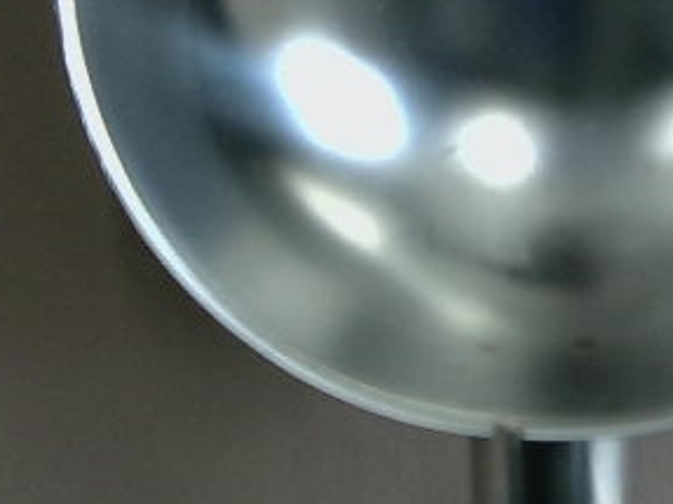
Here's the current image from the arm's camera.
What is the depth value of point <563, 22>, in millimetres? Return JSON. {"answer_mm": 132}
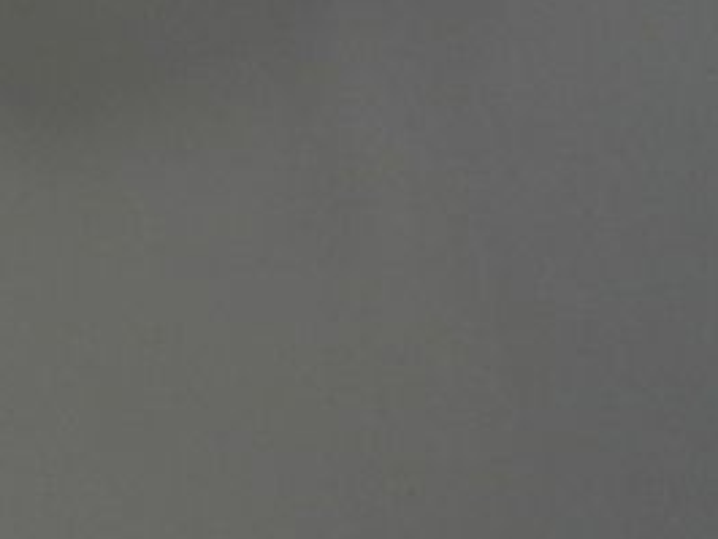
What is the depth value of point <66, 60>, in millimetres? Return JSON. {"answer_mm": 406}
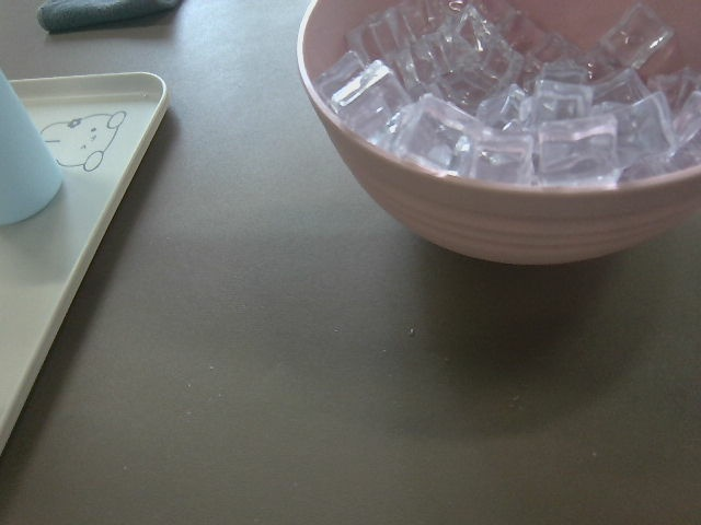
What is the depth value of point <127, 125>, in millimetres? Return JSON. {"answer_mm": 352}
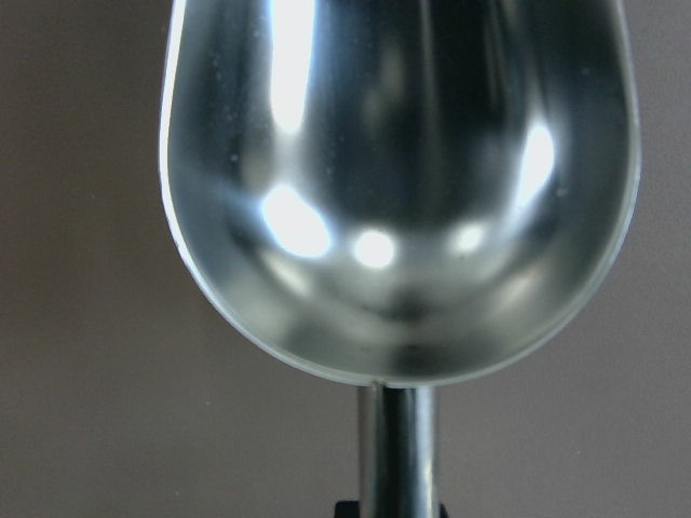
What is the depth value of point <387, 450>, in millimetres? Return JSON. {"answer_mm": 99}
